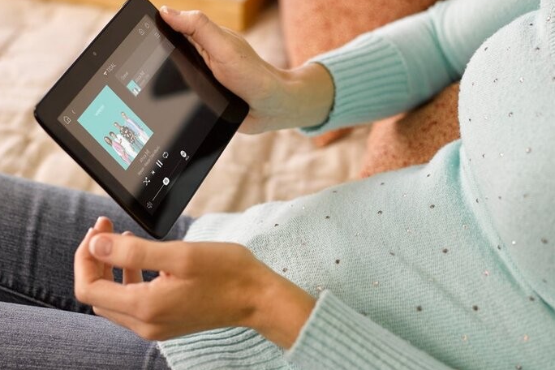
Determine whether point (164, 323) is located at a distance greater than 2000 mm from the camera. no
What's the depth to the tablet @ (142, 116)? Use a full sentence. The depth at the tablet @ (142, 116) is 1028 mm.
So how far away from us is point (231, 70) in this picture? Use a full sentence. Along the camera's viewing axis, point (231, 70) is 1095 mm out.
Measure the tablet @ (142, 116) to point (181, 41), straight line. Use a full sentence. distance from the tablet @ (142, 116) to point (181, 41) is roughly 91 mm
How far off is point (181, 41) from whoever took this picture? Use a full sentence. Relative to the camera, point (181, 41) sits at a depth of 1084 mm.
